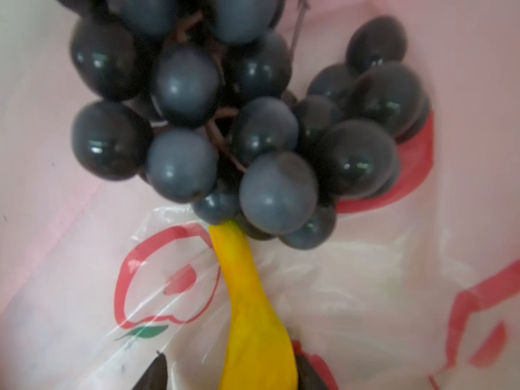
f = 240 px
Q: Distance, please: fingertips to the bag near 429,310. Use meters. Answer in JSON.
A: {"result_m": 0.077}
